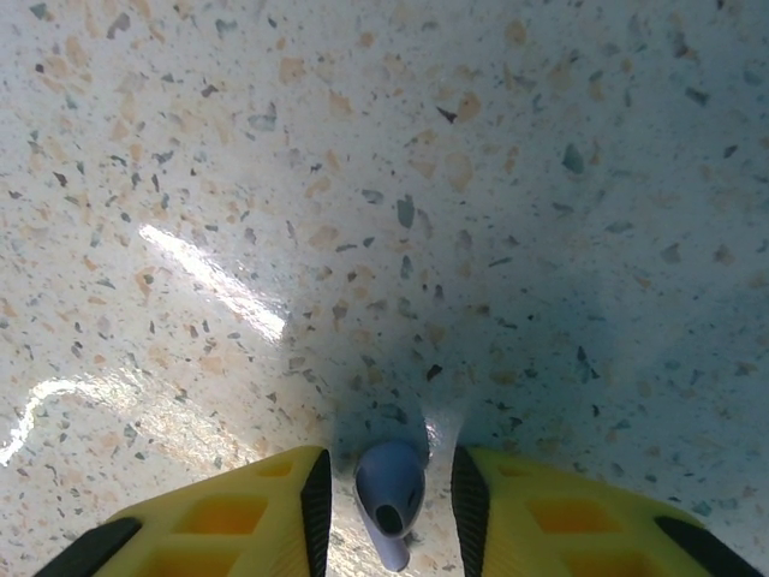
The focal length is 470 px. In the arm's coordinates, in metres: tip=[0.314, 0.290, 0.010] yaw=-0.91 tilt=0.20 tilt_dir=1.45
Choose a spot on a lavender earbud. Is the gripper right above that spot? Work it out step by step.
Lavender earbud: at (391, 485)
Where the gripper would land: (393, 468)
Gap right in the picture ≈ 0.001 m
Gap up in the picture ≈ 0.005 m, ignoring height (the point only appears below the landing spot because of the viewpoint)
Picture right, in the arm's axes = (cos(yaw), sin(yaw)) = (cos(-0.91), sin(-0.91)) = (0.614, -0.790)
Picture up, in the arm's axes = (-sin(yaw), cos(yaw)) = (0.790, 0.614)
Move = gap right × picture right + gap up × picture up = 0.001 × (0.614, -0.790) + 0.005 × (0.790, 0.614) = (0.005, 0.002) m
New position = tip + move = (0.314, 0.290) + (0.005, 0.002) = (0.319, 0.292) m
Length of the move = √(0.005² + 0.002²) = 0.005 m
Lined up (within 0.02 m)? 0.005 < 0.02, so yes
